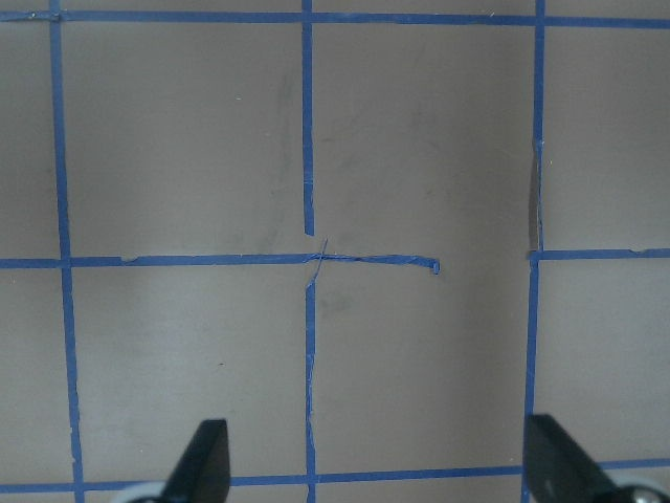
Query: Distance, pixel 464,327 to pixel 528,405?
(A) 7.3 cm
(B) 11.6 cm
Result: (B) 11.6 cm
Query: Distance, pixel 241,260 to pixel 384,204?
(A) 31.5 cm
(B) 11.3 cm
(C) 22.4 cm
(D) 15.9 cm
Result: (D) 15.9 cm
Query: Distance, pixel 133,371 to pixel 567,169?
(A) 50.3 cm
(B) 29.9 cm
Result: (A) 50.3 cm
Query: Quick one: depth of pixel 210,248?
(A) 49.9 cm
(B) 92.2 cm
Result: (A) 49.9 cm
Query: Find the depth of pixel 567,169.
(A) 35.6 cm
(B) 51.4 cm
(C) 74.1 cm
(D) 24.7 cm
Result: (B) 51.4 cm
